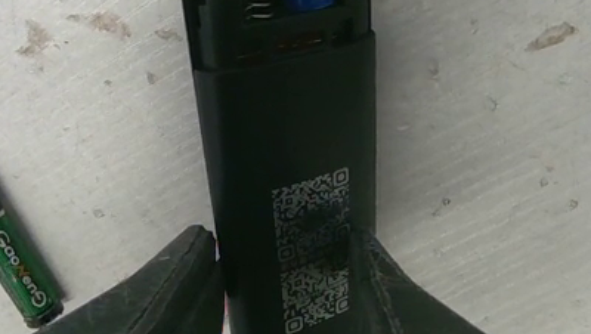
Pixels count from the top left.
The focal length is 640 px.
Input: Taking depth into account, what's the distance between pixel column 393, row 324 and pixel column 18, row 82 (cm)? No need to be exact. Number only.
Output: 10
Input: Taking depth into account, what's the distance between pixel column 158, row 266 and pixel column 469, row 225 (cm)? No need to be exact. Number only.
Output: 9
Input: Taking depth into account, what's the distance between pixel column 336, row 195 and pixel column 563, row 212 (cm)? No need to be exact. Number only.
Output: 6
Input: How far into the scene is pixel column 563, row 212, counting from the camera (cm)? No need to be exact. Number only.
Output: 16
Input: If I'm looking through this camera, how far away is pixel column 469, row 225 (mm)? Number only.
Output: 164
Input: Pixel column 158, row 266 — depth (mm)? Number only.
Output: 112
